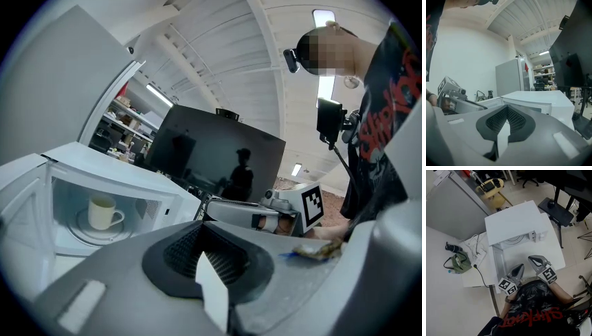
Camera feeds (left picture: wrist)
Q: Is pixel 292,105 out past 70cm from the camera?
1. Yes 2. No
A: 1
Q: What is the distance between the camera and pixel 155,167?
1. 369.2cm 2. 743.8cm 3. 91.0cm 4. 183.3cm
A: 3
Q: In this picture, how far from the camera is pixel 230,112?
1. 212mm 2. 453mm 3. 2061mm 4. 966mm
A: 4
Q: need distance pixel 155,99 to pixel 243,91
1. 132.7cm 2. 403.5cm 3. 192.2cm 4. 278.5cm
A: 4
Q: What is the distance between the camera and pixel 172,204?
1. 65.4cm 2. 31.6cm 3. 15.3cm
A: 2
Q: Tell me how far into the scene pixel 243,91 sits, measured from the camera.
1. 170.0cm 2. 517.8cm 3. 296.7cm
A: 1
